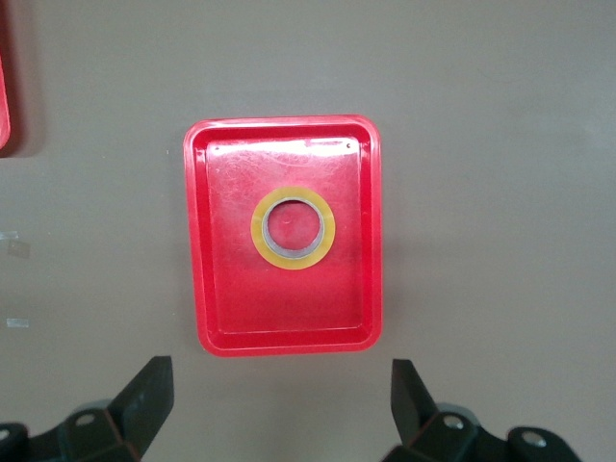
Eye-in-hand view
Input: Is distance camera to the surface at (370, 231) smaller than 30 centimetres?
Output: no
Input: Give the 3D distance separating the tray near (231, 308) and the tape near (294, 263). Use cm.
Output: 13.3 centimetres
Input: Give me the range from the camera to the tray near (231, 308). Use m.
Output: 0.558 metres
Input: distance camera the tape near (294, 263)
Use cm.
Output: 50.2 centimetres
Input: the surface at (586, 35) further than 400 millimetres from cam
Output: yes
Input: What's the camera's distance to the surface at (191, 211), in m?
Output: 0.508 metres
